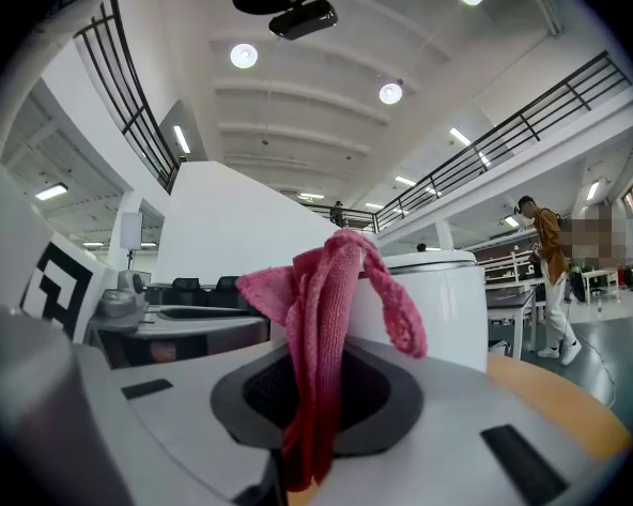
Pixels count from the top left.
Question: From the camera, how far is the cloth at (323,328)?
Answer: about 82 millimeters

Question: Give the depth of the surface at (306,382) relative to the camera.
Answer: about 76 millimeters

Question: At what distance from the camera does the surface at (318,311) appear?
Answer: about 86 millimeters

